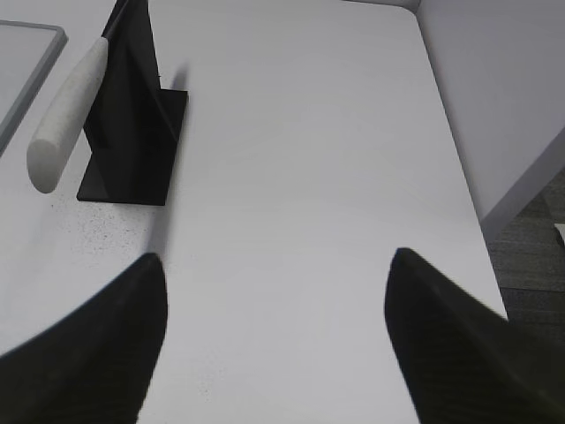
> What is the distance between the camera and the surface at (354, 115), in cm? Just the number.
50.0
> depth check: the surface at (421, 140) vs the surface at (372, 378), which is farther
surface at (421, 140)
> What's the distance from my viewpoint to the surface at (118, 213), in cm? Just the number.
39.5
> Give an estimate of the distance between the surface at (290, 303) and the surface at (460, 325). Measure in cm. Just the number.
29.0
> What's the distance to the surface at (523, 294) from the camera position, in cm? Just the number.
114.8
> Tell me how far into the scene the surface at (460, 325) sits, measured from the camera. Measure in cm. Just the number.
8.1
